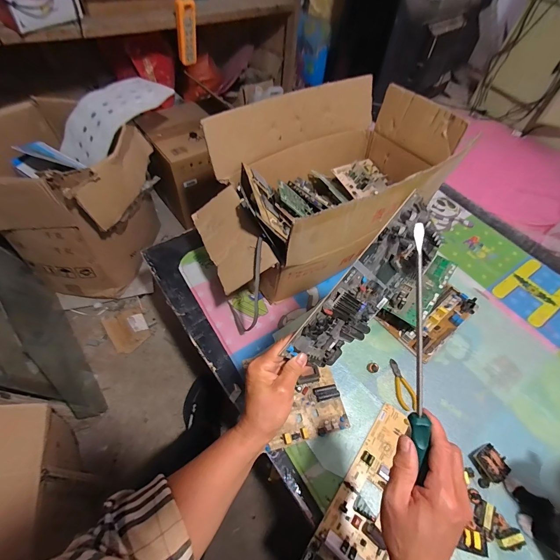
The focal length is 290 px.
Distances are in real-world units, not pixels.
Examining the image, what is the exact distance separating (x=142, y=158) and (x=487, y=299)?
3.475 ft

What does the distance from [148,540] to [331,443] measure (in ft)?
1.162

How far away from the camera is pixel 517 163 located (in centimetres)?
128.1

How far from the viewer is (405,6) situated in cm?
104.3

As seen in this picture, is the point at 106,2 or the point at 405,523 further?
the point at 106,2

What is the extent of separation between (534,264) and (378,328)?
0.529m

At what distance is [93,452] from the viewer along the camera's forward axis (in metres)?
0.759

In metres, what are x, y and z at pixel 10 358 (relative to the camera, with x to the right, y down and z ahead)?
(-0.573, 0.166, 0.625)

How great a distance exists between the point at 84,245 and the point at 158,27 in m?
0.776

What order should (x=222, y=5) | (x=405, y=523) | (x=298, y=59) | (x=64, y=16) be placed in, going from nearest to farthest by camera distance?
(x=405, y=523) < (x=64, y=16) < (x=222, y=5) < (x=298, y=59)

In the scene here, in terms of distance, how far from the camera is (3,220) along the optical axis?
2.611 ft

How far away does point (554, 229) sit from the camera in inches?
37.17

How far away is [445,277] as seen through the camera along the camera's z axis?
2.486ft

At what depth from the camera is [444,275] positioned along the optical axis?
0.757 m

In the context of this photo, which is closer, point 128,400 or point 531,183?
point 128,400

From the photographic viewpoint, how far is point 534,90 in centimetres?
130.4

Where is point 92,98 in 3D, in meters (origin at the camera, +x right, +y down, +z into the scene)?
(-0.568, -0.550, 0.889)

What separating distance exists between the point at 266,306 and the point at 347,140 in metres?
0.567

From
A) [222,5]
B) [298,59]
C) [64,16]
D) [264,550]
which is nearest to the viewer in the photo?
[264,550]

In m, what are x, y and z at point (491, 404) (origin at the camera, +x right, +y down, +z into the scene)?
(0.441, 0.259, 0.611)

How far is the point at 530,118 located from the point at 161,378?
1.890 metres

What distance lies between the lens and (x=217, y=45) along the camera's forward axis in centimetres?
130.8
